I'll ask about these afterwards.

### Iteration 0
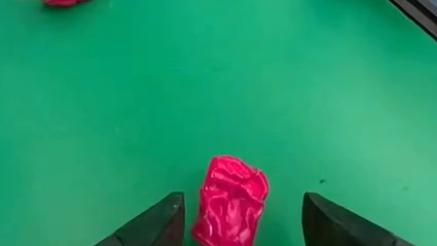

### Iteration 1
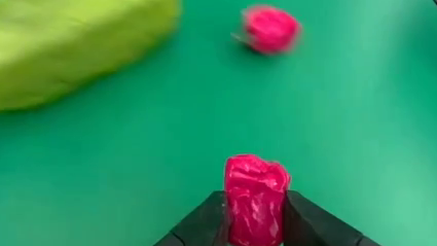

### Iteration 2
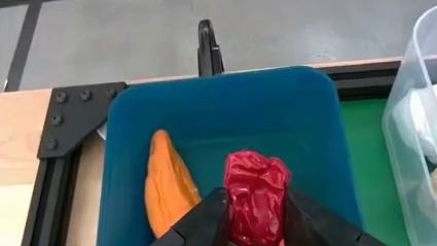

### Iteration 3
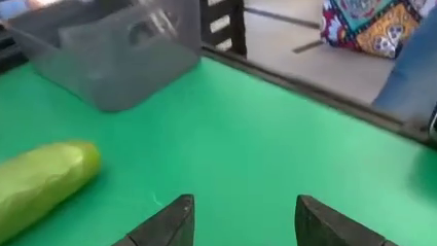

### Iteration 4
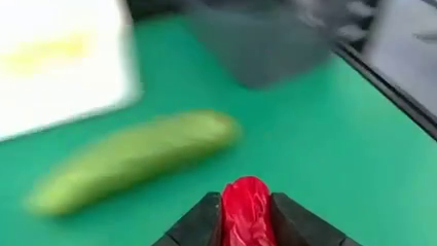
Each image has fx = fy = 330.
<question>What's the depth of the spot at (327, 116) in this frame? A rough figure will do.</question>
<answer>305mm</answer>
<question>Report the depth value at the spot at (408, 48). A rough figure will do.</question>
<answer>1674mm</answer>
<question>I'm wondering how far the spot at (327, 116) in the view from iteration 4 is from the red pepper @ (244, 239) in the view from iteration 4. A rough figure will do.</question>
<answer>240mm</answer>
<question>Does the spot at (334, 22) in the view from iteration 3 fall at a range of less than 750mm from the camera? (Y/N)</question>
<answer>N</answer>
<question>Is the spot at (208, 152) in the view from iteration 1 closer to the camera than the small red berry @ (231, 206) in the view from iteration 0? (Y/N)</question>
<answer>N</answer>
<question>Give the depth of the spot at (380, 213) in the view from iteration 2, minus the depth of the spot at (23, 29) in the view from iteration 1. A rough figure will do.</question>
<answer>87mm</answer>
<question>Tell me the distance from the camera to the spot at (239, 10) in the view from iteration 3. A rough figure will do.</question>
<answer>592mm</answer>
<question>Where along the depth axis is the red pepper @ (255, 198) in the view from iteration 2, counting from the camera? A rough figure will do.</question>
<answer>99mm</answer>
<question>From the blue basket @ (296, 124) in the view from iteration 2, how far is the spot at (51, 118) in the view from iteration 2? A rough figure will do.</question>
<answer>179mm</answer>
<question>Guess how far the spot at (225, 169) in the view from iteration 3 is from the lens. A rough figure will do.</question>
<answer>226mm</answer>
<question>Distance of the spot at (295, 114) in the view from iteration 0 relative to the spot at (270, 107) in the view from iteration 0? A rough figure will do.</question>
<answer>12mm</answer>
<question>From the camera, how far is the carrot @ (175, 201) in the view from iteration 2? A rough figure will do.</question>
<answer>199mm</answer>
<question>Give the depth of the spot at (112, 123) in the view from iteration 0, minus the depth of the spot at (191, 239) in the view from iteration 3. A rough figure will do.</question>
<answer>45mm</answer>
